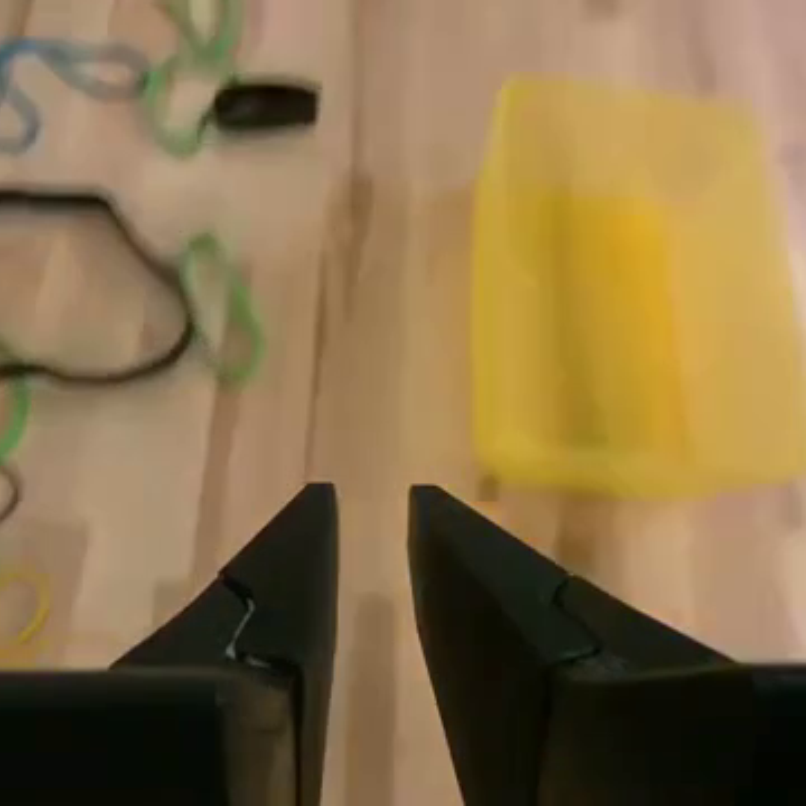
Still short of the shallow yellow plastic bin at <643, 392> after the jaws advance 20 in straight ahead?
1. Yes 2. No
2.

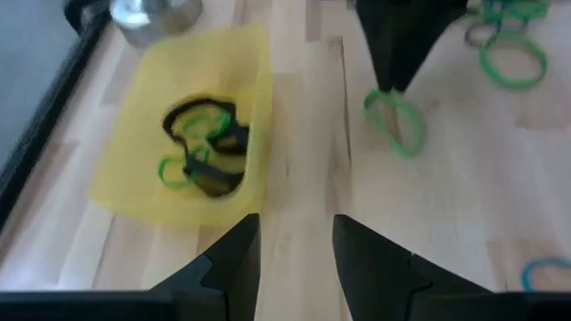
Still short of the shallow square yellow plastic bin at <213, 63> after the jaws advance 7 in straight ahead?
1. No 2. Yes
2.

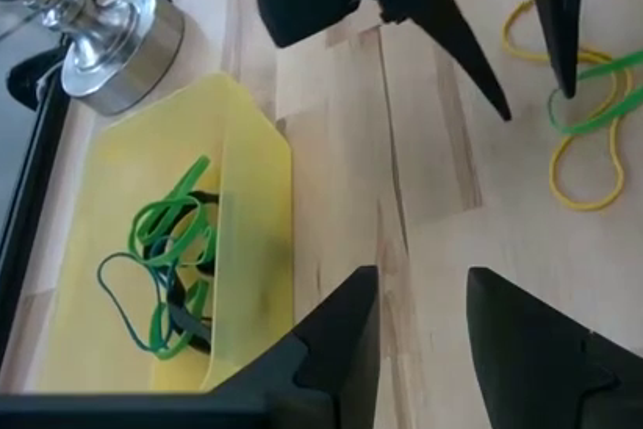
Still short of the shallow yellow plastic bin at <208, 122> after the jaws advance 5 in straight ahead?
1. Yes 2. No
1.

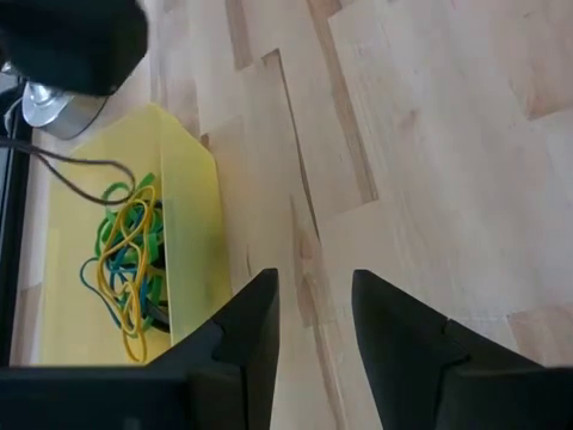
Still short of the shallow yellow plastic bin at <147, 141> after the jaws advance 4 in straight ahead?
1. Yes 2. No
1.

